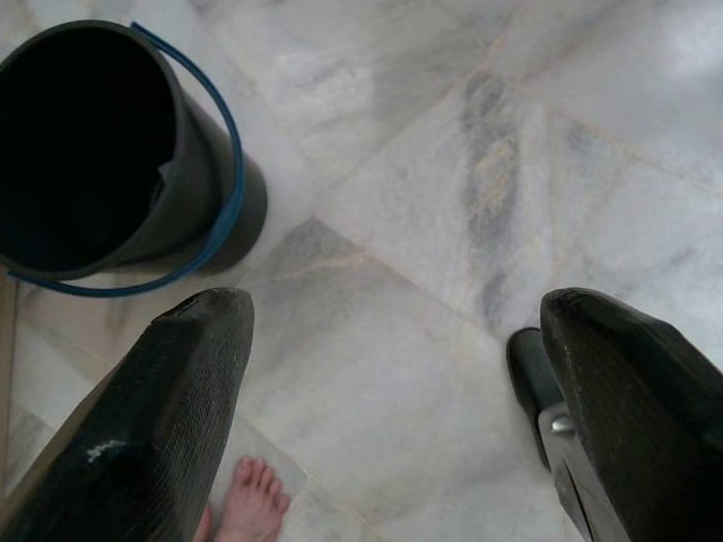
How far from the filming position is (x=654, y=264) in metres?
0.60

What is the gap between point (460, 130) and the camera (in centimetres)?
67.5

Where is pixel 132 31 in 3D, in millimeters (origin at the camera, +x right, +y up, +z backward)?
(-239, 254, -472)

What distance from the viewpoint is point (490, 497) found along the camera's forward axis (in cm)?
61.9

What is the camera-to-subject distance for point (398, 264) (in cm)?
67.6

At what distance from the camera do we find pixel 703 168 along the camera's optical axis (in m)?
0.60

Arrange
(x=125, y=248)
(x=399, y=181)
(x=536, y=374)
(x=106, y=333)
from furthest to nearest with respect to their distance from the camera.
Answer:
(x=106, y=333)
(x=399, y=181)
(x=536, y=374)
(x=125, y=248)

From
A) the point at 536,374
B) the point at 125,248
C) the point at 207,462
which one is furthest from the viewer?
the point at 536,374

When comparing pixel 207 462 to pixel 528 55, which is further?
pixel 528 55

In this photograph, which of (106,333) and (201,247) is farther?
(106,333)

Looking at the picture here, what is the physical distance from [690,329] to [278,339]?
560 mm

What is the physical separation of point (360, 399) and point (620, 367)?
625 millimetres

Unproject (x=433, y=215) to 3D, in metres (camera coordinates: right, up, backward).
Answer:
(0.099, 0.089, -0.671)

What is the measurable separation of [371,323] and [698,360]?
0.62m

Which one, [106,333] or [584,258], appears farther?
[106,333]

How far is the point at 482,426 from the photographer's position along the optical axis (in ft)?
2.06

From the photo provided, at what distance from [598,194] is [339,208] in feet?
1.20

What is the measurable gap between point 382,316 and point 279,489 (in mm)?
300

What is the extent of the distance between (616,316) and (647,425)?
0.063 ft

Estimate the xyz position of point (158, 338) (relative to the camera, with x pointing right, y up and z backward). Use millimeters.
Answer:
(-31, -9, -70)

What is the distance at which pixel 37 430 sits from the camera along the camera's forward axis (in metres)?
0.83

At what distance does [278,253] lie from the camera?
722 millimetres

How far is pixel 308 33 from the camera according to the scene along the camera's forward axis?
29.65 inches
